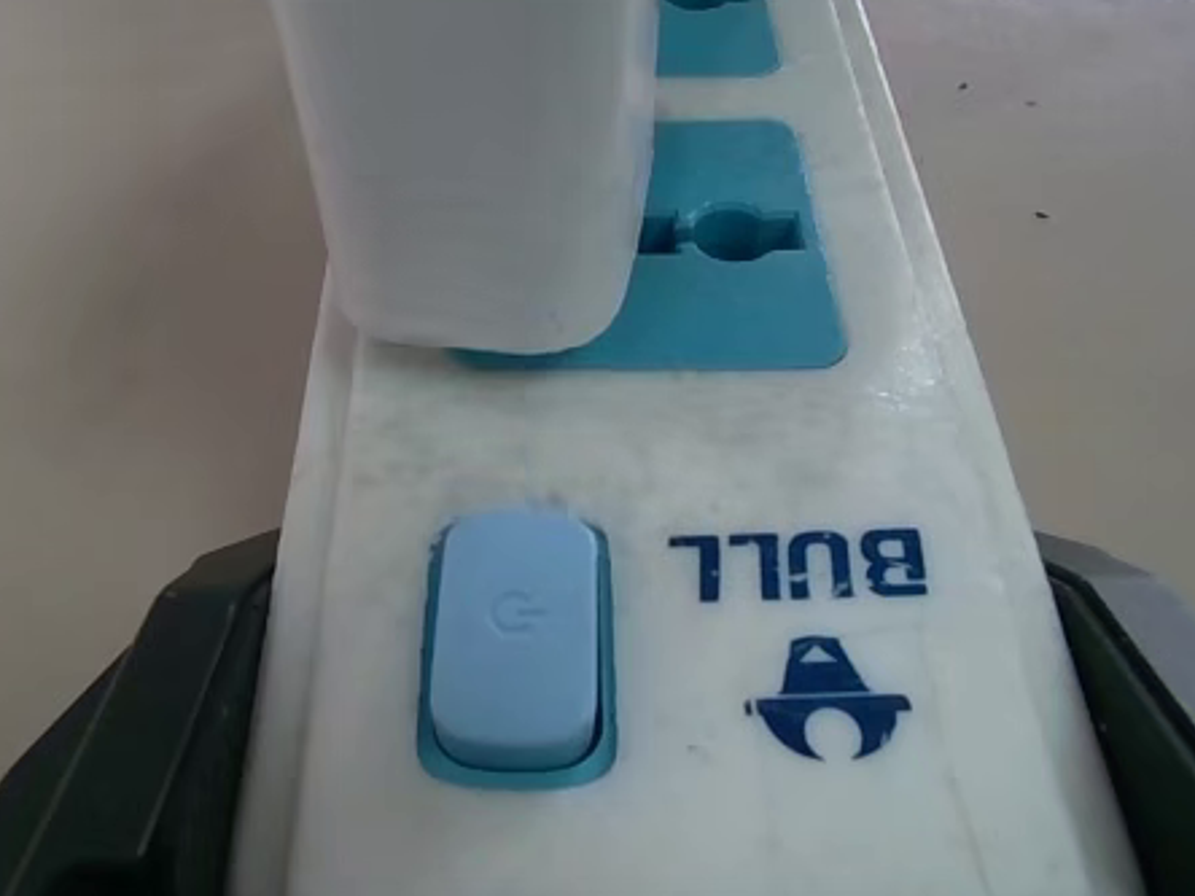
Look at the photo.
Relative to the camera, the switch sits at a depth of 7.1cm.
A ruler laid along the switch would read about 1.8cm.
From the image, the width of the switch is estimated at 1.1cm.
